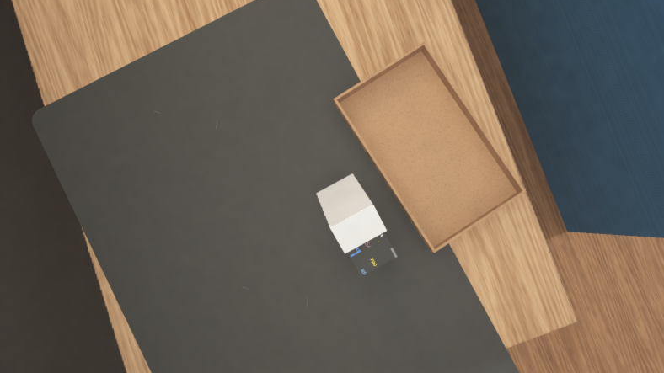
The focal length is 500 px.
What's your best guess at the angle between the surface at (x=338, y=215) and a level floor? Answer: 62 degrees
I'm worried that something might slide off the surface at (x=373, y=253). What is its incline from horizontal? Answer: 0 degrees
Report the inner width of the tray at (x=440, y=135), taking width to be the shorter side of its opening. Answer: 0.13 m
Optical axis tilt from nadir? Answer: 5 degrees
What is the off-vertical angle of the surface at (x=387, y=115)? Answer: 90 degrees
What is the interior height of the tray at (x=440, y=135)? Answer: 0.02 m
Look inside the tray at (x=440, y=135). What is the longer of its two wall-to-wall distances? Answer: 0.22 m
